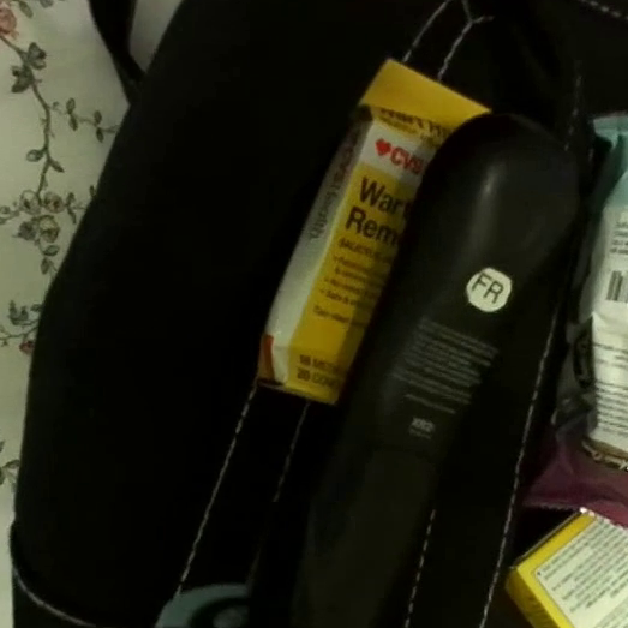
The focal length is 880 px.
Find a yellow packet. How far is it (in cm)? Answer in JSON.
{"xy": [408, 117], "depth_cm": 27.5}
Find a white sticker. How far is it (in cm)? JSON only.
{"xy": [488, 291], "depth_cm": 25.8}
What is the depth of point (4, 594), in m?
0.393
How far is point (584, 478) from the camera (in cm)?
28.8
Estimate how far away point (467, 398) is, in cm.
27.6
